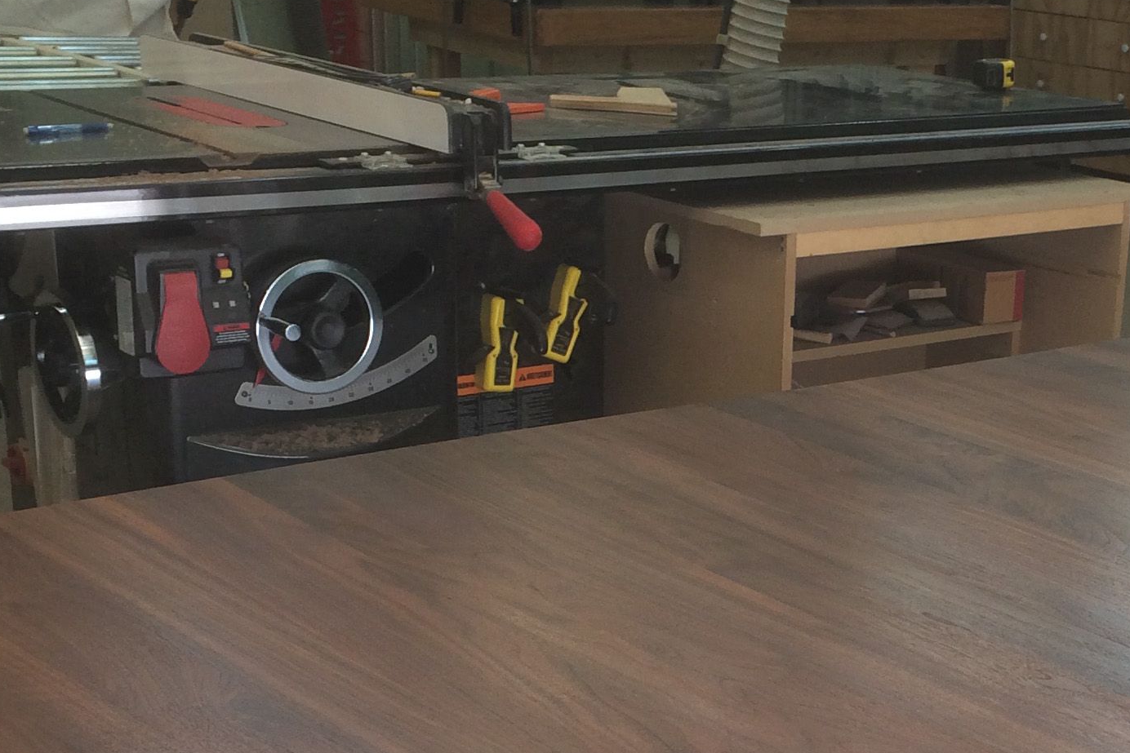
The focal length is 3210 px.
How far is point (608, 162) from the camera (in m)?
4.395
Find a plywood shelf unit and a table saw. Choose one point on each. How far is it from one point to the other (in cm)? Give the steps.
Plywood shelf unit: at (789, 244), depth ≈ 448.7 cm
Table saw: at (316, 223), depth ≈ 420.0 cm
Gap in the image plane ≈ 61.5 cm
Depth gap = 448.7 − 420.0 = 28.7 cm
Distance = √(gap in the image plane² + depth gap²) = √(61.5² + 28.7²) = 67.9 cm
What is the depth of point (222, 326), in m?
4.122
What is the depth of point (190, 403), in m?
4.141
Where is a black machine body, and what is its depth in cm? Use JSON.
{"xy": [290, 339], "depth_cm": 422.6}
